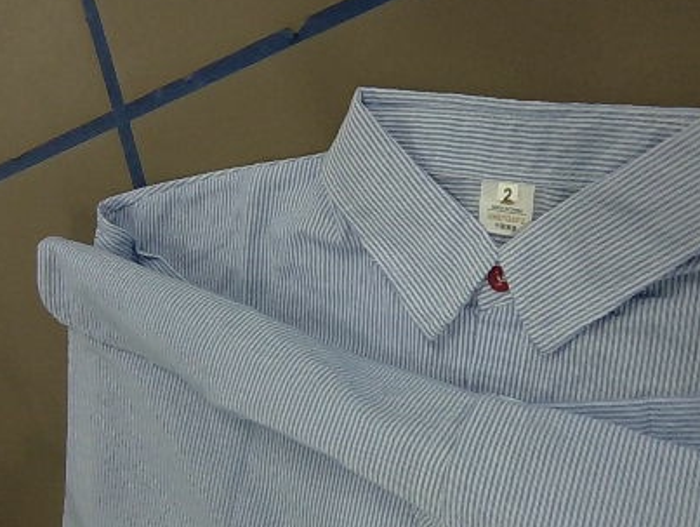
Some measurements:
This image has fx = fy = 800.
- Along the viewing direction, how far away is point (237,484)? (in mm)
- 437 mm
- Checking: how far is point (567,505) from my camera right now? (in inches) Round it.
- 12 in
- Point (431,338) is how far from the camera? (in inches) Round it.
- 15 in
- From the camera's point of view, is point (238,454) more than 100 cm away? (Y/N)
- N
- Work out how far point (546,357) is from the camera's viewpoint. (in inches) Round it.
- 14 in
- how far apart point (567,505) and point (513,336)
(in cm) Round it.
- 8 cm
